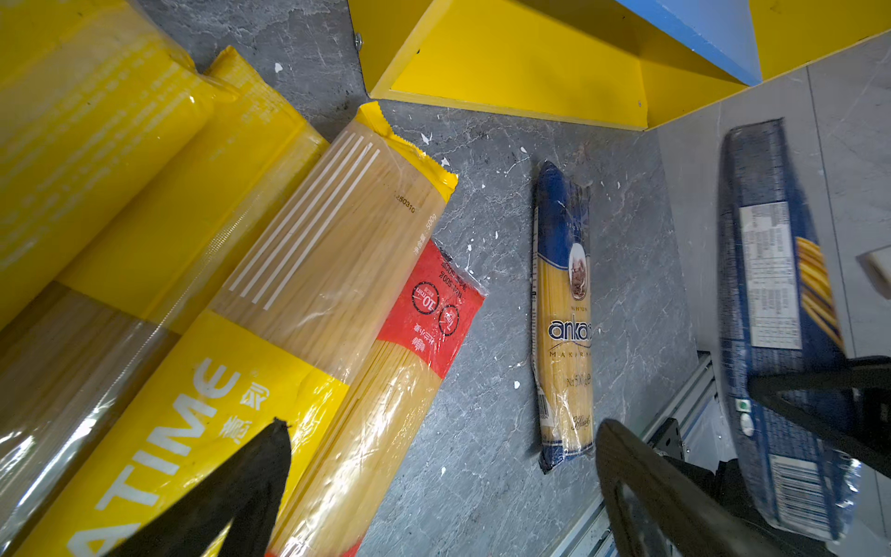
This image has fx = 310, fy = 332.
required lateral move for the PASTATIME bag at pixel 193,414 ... left
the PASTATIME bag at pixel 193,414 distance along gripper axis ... 2.7 cm
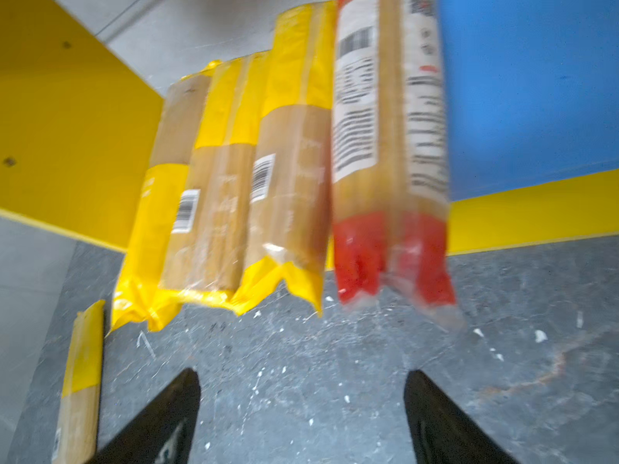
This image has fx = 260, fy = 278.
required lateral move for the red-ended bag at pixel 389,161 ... right
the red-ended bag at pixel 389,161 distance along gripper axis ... 9.5 cm
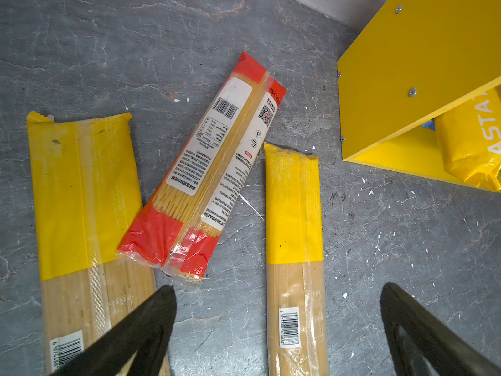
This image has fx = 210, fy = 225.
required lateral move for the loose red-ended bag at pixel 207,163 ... left
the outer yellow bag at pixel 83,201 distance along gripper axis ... 11.2 cm
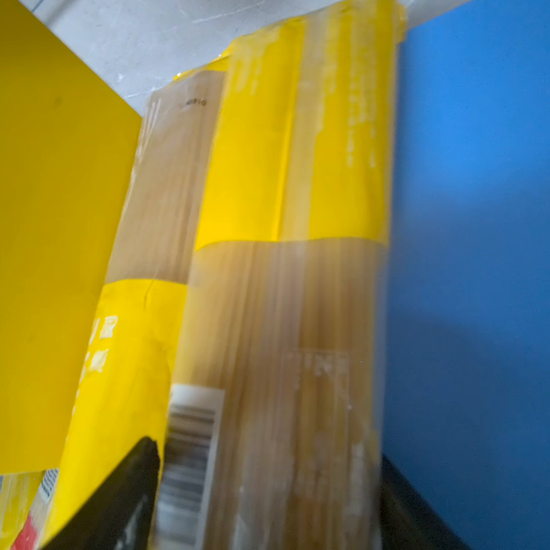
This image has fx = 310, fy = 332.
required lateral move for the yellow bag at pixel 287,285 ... right
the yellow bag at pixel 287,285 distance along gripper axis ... 2.6 cm
